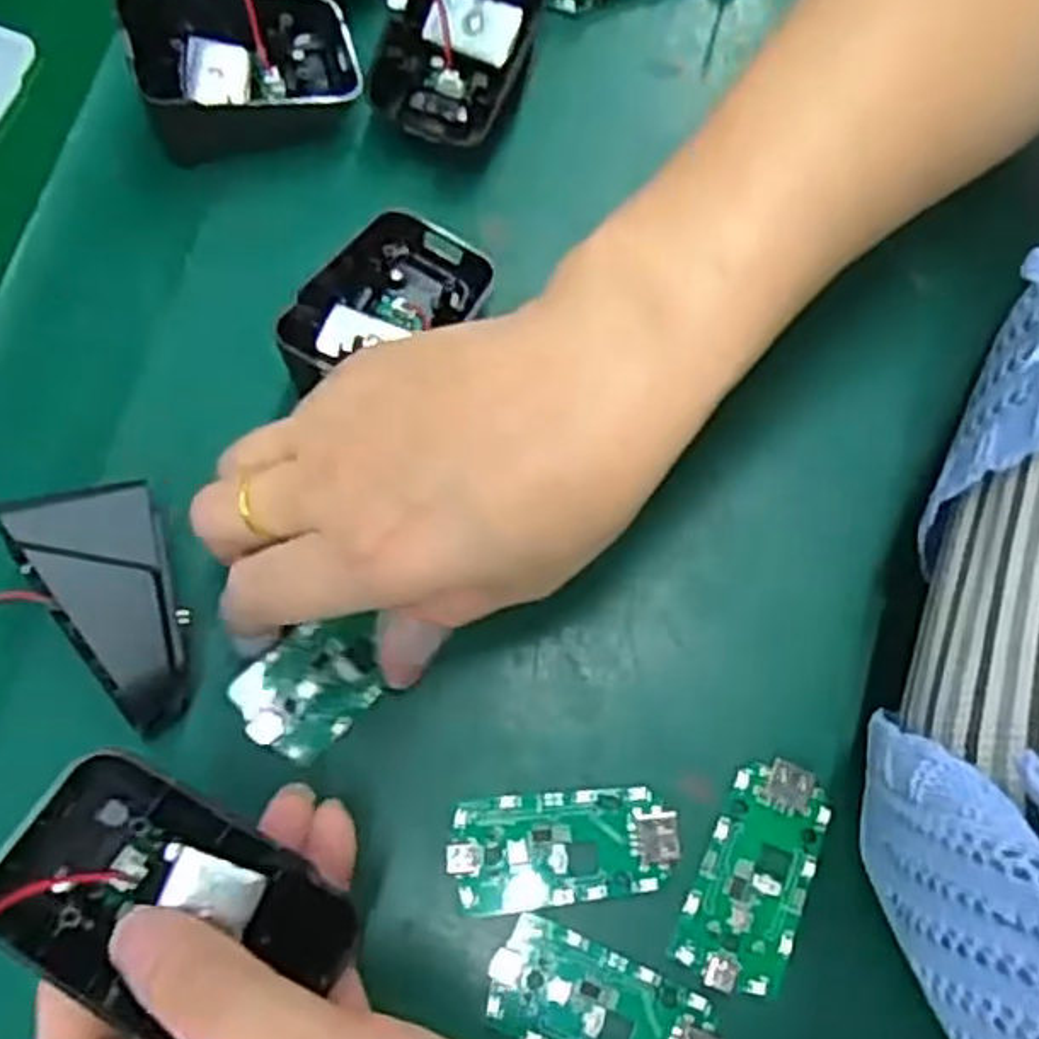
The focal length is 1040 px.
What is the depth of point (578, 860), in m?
0.29
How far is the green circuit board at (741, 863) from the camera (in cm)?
29.2
